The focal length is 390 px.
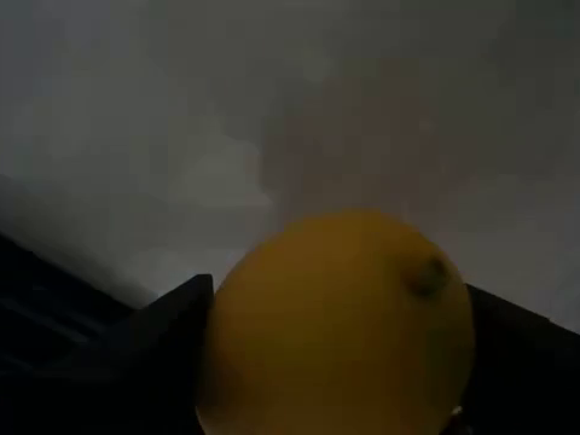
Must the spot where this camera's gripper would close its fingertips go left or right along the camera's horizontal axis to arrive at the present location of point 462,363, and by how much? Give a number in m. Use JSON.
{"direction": "right", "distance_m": 0.025}

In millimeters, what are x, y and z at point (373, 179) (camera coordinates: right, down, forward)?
(30, -14, 141)

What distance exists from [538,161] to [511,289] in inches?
2.20

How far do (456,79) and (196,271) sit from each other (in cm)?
12.5

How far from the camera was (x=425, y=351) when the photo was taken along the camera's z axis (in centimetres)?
7.1

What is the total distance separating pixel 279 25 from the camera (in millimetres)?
119

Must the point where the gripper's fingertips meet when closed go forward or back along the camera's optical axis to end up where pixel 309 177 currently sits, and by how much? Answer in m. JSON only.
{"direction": "forward", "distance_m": 0.034}

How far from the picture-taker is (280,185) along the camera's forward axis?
0.480ft

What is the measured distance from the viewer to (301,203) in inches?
5.87

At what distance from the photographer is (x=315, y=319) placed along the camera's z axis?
7.1cm

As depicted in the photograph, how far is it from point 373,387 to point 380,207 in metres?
0.086

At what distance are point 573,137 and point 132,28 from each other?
145 mm

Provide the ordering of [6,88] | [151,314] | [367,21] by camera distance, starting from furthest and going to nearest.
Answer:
[6,88], [367,21], [151,314]

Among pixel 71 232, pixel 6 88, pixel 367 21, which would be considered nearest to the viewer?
pixel 367 21

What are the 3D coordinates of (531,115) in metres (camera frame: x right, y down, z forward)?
(0.076, -0.032, 0.124)

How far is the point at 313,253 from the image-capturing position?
78 millimetres

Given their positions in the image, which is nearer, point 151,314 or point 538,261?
point 151,314

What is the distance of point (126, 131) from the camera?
14.2cm

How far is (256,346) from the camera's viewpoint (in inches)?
2.91

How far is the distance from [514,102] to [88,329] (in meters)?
0.192

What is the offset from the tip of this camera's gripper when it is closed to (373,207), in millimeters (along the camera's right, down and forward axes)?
(22, -24, 37)

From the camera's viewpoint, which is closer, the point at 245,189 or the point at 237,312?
the point at 237,312

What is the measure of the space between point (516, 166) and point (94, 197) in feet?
0.520

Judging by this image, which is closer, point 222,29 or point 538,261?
point 222,29

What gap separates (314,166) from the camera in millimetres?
141

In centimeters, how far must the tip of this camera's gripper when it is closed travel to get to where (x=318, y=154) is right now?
5.1

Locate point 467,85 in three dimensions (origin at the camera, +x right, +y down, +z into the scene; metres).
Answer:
(0.055, -0.041, 0.122)
